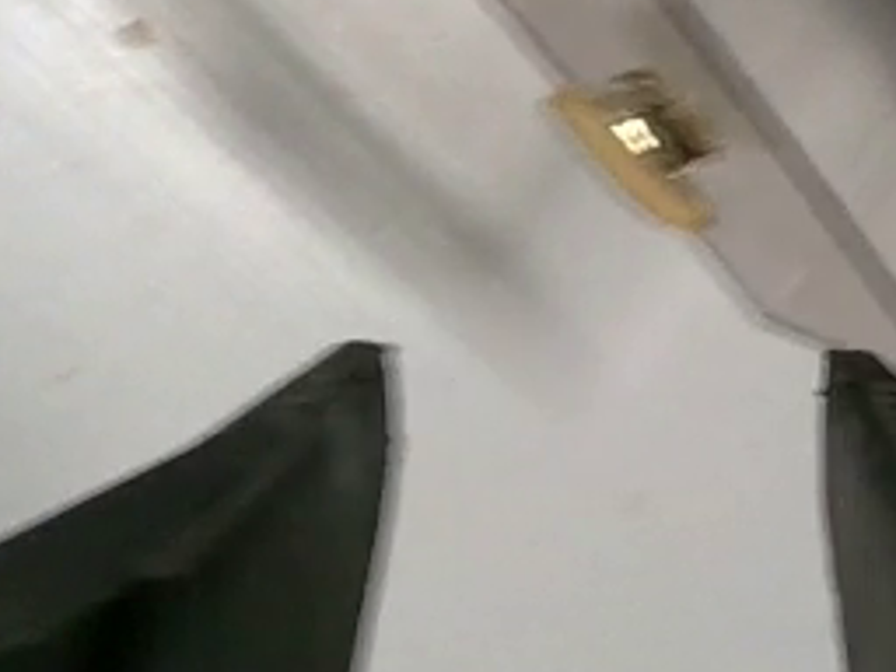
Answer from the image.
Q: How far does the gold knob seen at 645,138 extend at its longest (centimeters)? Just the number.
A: 3.2
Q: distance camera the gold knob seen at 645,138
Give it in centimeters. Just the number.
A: 25.5
